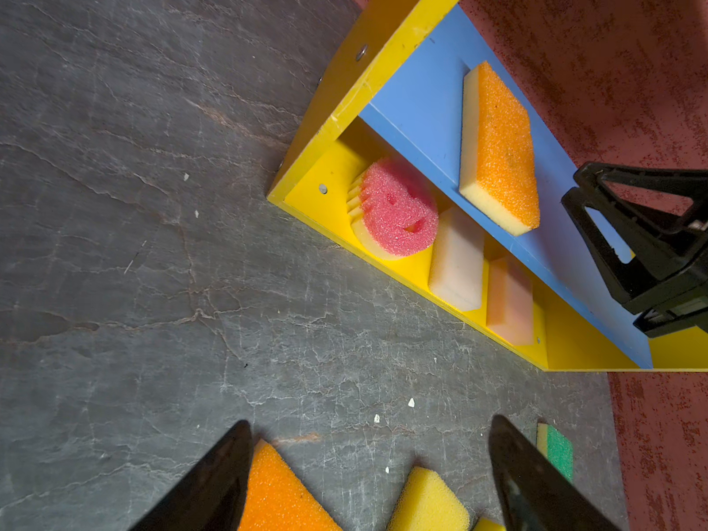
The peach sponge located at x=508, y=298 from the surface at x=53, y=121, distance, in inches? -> 18.6
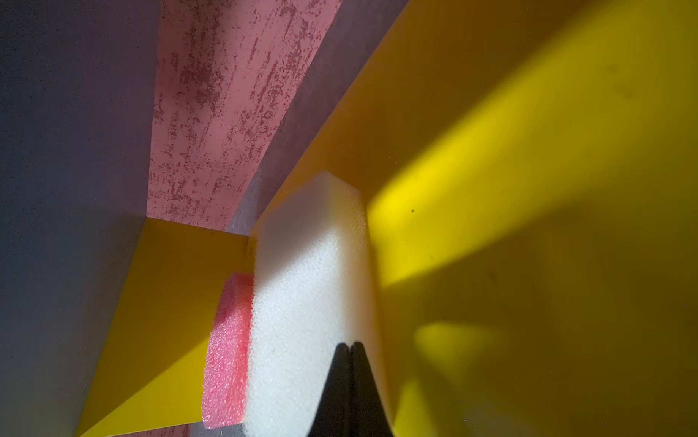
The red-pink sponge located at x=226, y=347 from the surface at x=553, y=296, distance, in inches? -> 7.7
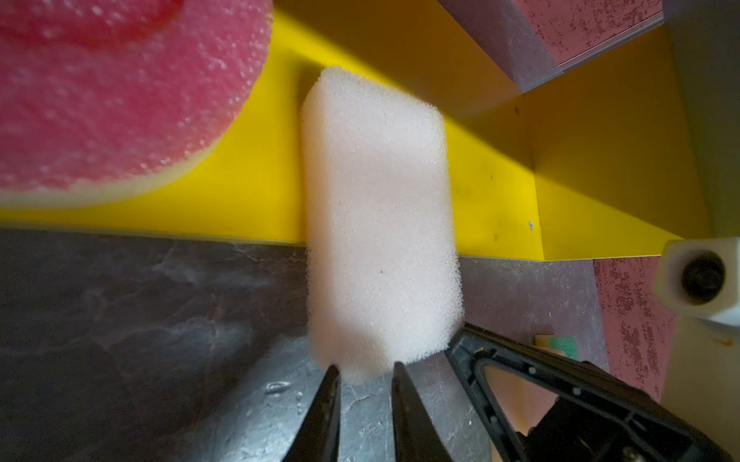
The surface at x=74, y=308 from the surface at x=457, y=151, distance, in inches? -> 8.6
